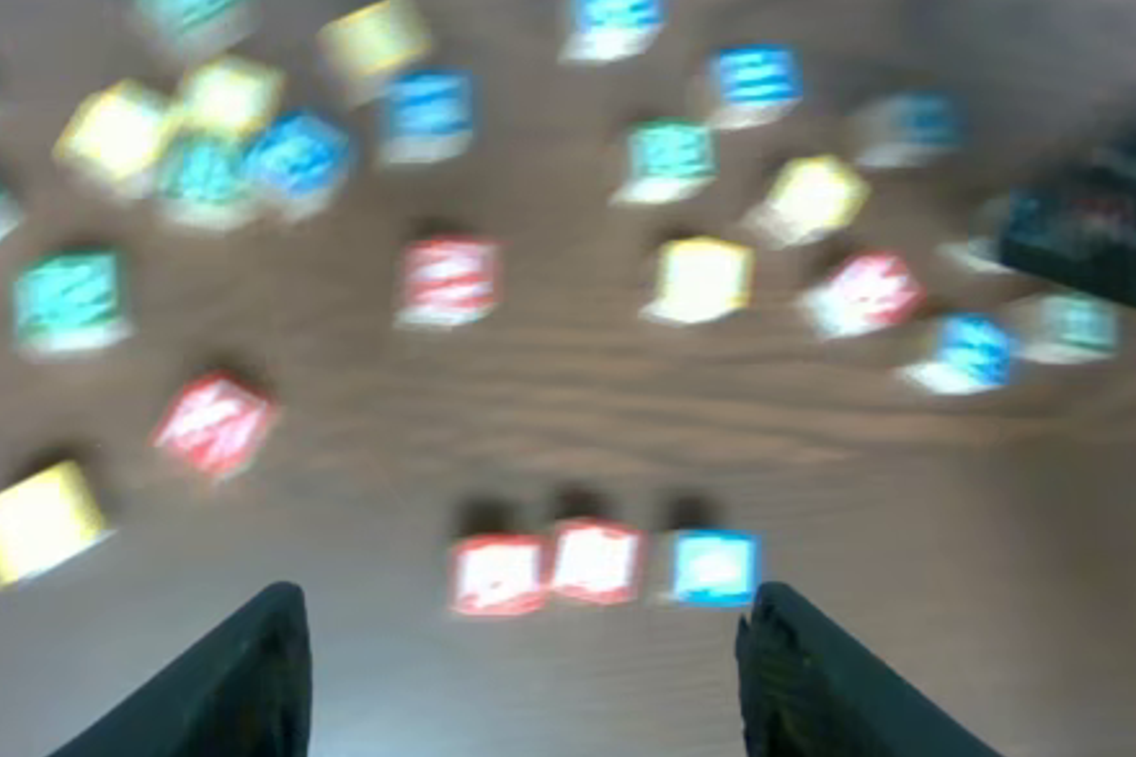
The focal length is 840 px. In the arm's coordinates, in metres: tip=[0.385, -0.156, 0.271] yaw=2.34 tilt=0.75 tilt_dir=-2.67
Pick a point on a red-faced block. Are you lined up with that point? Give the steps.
Red-faced block: pixel (218, 422)
Where the gripper would land if lowered vertically: (344, 569)
Offset right in the image ≈ -0.053 m
Offset up in the image ≈ 0.056 m
Image right, in the arm's axes = (cos(yaw), sin(yaw)) = (cos(2.34), sin(2.34)) = (-0.696, 0.718)
Image up, in the arm's axes = (-sin(yaw), cos(yaw)) = (-0.718, -0.696)
Move = offset right × image right + offset up × image up = -0.053 × (-0.696, 0.718) + 0.056 × (-0.718, -0.696) = (-0.003, -0.077) m
Target = tip + move = (0.385, -0.156) + (-0.003, -0.077) = (0.382, -0.233) m
Length of the move = √((-0.003)² + (-0.077)²) = 0.077 m
Lined up (within 0.02 m)? 0.077 ≥ 0.02, so no
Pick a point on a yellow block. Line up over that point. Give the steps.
Yellow block: pixel (231, 89)
Where the gripper would land if lowered vertically: (344, 569)
Offset right in the image ≈ -0.062 m
Offset up in the image ≈ 0.199 m
Image right, in the arm's axes = (cos(yaw), sin(yaw)) = (cos(2.34), sin(2.34)) = (-0.696, 0.718)
Image up, in the arm's axes = (-sin(yaw), cos(yaw)) = (-0.718, -0.696)
Move = offset right × image right + offset up × image up = -0.062 × (-0.696, 0.718) + 0.199 × (-0.718, -0.696) = (-0.100, -0.183) m
Target = tip + move = (0.385, -0.156) + (-0.100, -0.183) = (0.285, -0.339) m
Length of the move = √((-0.100)² + (-0.183)²) = 0.209 m
Lined up to begin with (within 0.02 m)? 0.209 ≥ 0.02, so no
